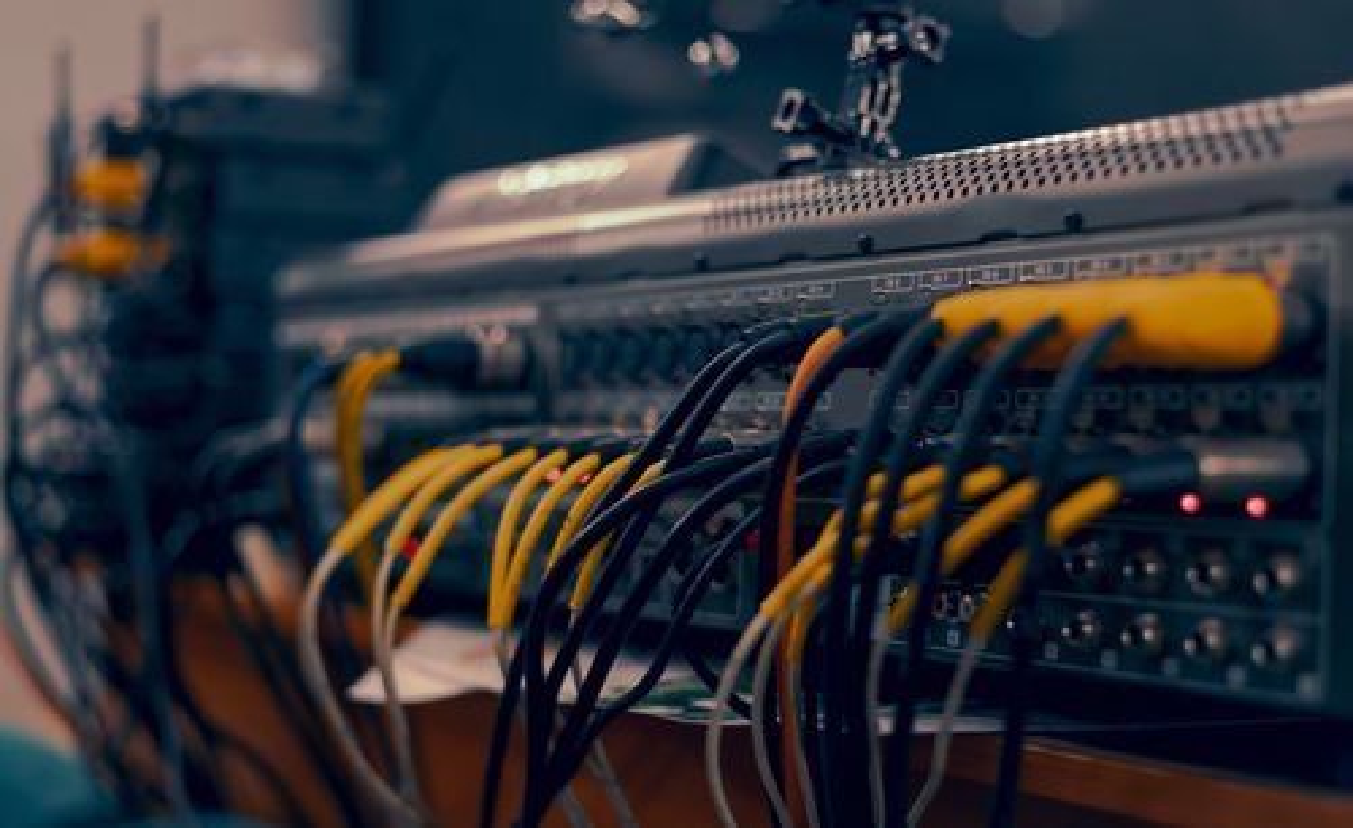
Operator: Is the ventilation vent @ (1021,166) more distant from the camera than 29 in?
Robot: yes
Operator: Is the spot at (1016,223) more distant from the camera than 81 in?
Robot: no
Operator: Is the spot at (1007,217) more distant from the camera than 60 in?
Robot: no
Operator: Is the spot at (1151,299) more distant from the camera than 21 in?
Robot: yes
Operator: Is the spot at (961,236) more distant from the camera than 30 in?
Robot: yes
